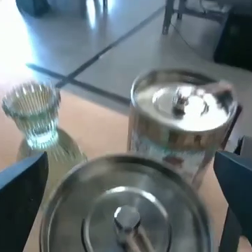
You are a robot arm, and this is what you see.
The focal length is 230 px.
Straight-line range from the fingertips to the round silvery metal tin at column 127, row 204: 2cm.
